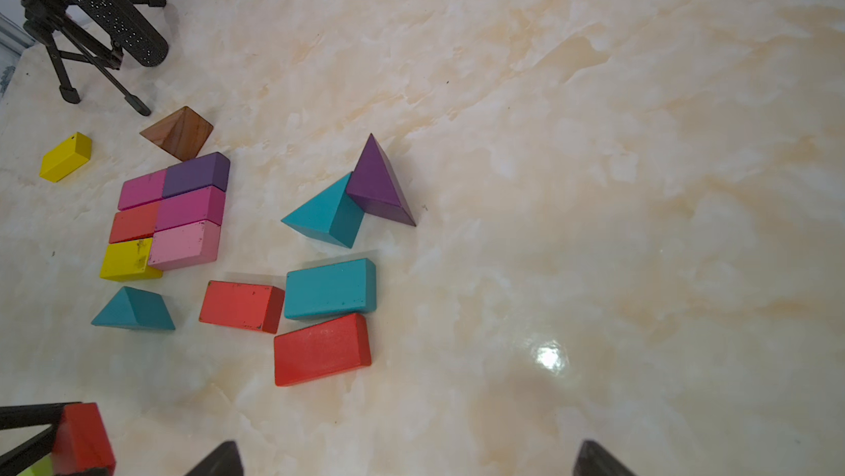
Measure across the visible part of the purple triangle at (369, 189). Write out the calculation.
Real size: about 3.0 cm
Opposite edges: (351, 198), (395, 178)
Apparent size = sqrt((395 - 351)^2 + (198 - 178)^2) = 48 px
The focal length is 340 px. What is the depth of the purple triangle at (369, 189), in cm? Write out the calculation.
Distance from the camera = focal length * real size / apparent size = 340 * 3.0 / 48 = 21.2 cm
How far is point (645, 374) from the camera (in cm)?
16.3
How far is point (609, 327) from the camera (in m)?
0.174
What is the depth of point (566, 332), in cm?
18.0
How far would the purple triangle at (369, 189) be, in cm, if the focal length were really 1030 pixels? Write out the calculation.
Distance from the camera = focal length * real size / apparent size = 1030 * 3.0 / 48 = 64.4 cm
